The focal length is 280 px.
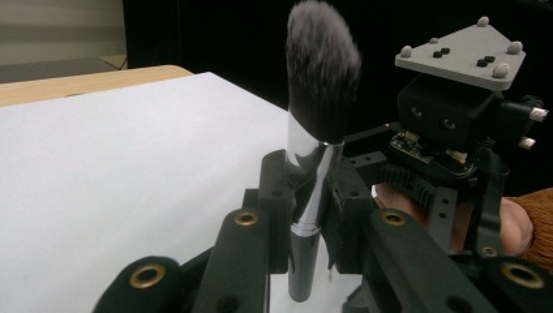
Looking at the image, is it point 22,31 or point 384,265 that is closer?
point 384,265

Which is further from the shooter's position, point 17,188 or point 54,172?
point 54,172

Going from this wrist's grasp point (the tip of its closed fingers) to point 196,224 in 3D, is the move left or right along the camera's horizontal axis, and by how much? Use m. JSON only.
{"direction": "left", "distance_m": 0.085}

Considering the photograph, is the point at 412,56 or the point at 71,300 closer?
the point at 412,56

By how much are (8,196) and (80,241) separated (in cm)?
7.9

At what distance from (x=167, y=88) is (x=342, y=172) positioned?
459mm

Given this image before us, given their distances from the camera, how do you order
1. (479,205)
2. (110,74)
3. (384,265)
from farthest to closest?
(110,74) → (479,205) → (384,265)

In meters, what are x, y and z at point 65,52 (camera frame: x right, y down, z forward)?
(-1.038, -0.509, 1.379)

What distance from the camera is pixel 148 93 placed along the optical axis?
1.462 feet

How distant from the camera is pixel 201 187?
306 millimetres

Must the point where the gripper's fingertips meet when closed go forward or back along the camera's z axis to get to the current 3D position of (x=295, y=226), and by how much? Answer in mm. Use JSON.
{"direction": "back", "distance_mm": 23}

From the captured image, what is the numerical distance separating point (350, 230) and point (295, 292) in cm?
5.8

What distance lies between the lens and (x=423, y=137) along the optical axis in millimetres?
176

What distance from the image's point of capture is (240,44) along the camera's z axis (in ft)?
3.739

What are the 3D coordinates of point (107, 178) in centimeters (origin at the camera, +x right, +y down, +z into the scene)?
(-16.8, 2.2, 28.0)

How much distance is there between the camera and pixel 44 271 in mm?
194

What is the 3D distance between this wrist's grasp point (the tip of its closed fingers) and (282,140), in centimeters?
33.0

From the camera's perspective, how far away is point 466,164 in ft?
0.530

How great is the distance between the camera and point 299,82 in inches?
2.75

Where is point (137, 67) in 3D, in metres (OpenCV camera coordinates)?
(-0.635, -0.407, 1.282)

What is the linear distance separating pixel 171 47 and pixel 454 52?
4.617 feet

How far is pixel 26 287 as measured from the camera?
0.601 ft

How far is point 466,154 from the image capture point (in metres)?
0.165

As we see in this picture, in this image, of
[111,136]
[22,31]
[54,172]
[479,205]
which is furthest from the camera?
[22,31]

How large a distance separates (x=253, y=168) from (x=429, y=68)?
245mm

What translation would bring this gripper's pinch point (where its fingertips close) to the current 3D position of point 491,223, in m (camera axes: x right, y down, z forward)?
(0.090, 0.024, 0.017)
